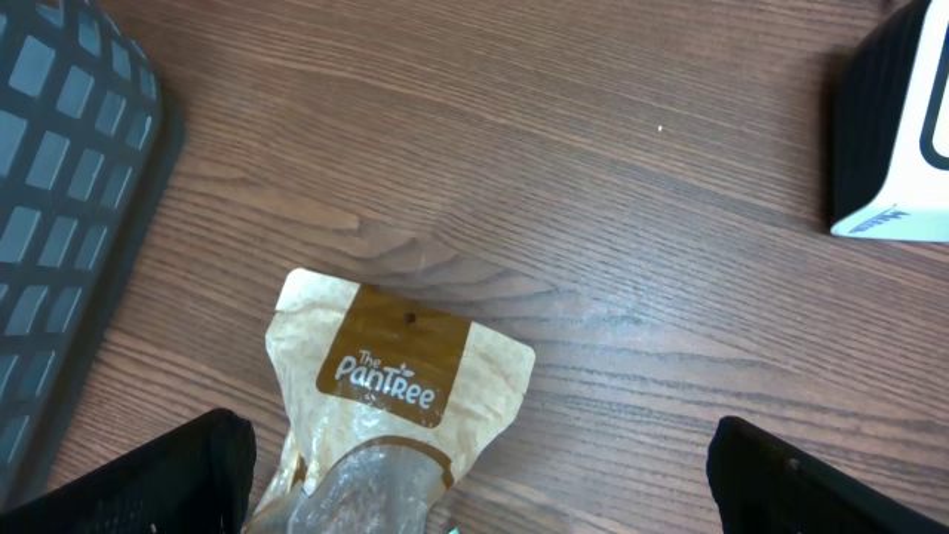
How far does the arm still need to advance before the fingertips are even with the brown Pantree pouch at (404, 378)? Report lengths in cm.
13.0 cm more.
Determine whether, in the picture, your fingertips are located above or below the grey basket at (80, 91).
In the picture, the fingertips are below the grey basket at (80, 91).
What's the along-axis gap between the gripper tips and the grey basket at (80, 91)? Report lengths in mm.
About 166 mm.
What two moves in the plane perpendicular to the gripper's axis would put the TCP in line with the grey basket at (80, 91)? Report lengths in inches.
Move 7.3 in left and 1.9 in up.
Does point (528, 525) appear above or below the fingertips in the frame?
Point (528, 525) appears below the fingertips in the frame.
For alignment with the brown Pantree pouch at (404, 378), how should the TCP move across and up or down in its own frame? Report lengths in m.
It's 0.037 m left and 0.091 m down.
